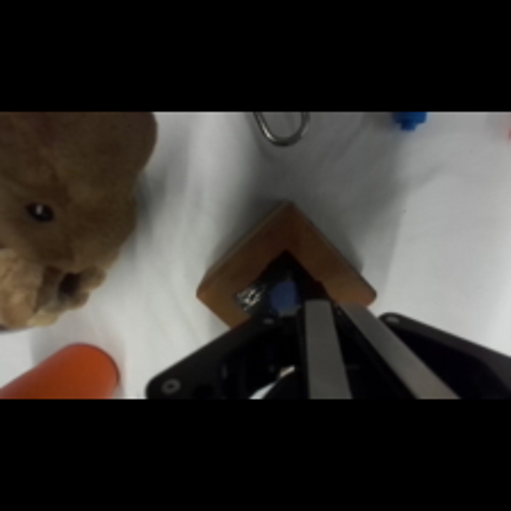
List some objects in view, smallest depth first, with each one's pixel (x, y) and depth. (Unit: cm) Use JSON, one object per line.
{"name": "brown plush toy", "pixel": [67, 179], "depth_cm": 7.8}
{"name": "brown wooden block", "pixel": [286, 229], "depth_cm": 17.3}
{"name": "orange cylinder", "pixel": [76, 370], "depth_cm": 20.5}

